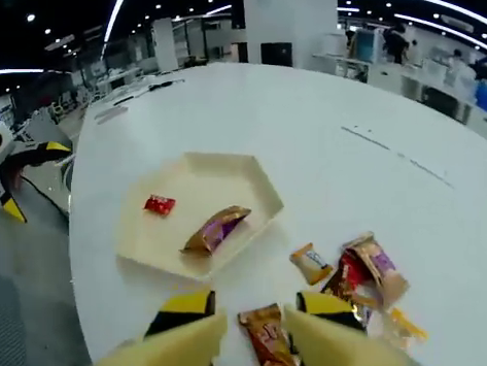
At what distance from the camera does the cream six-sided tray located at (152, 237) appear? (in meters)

0.241 m, roughly.

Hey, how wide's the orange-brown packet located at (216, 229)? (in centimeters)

2.6 cm wide.

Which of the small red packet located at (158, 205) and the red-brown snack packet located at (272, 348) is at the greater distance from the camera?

Probably the small red packet.

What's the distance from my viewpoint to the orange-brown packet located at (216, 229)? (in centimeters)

22.2 cm from the camera.

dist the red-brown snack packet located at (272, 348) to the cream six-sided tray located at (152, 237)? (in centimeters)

I get 18.6 cm.

